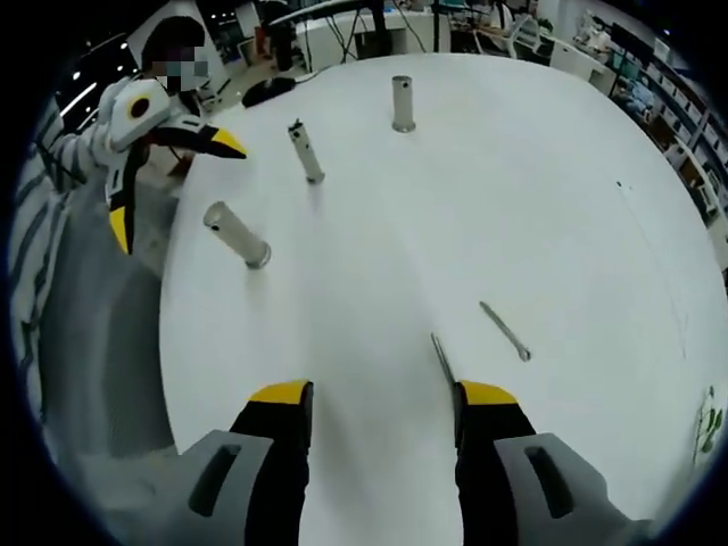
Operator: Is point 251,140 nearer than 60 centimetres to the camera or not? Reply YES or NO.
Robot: YES.
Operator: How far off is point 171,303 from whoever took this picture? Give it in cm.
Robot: I'd say 18.1 centimetres.
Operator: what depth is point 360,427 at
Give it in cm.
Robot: Roughly 13.0 centimetres from the viewpoint.
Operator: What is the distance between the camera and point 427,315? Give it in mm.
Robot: About 153 millimetres from the camera.
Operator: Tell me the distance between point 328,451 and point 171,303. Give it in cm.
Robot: Looks like 20.7 centimetres.
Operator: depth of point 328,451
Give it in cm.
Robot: 12.5 centimetres, roughly.
